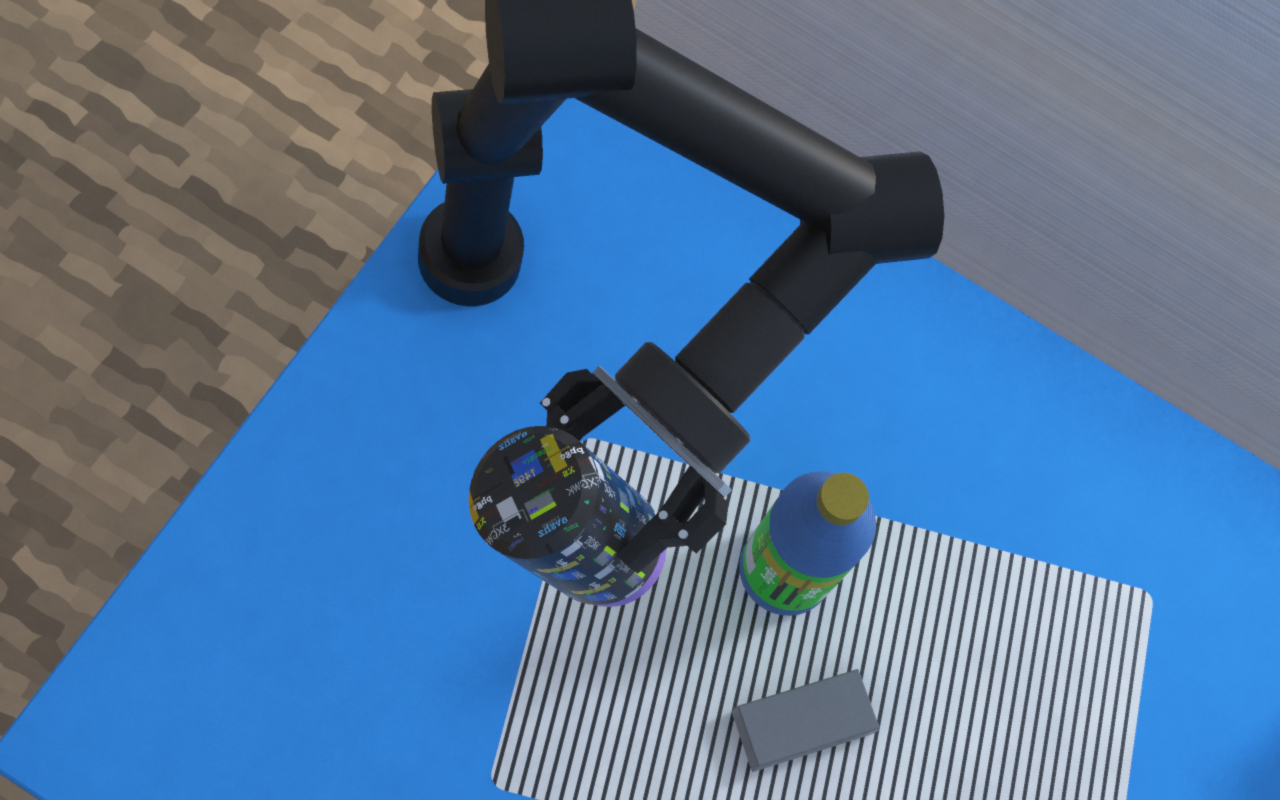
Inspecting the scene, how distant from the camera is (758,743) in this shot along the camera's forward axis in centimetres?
123.2

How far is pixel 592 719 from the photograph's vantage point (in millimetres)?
1243

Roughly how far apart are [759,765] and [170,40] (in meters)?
1.546

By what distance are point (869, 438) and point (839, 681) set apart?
0.186m

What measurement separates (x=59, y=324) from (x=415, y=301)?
1.081 meters

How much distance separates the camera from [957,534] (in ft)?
4.352

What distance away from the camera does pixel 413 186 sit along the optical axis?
7.860 feet

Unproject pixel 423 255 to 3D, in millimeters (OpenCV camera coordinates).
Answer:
(-151, -101, 1308)

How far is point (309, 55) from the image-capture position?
2.440m

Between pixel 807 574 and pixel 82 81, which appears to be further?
pixel 82 81

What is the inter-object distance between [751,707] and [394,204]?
1.290m

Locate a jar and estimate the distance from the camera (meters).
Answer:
[561, 515], 0.911 meters

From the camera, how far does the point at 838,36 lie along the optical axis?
161.2cm

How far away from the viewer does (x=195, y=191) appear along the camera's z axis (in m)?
2.351

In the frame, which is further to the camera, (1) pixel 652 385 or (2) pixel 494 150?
(2) pixel 494 150

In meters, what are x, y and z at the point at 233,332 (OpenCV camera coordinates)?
(-0.498, -0.083, 2.293)

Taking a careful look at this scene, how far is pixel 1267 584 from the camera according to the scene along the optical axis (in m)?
1.347

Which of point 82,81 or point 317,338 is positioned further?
point 82,81
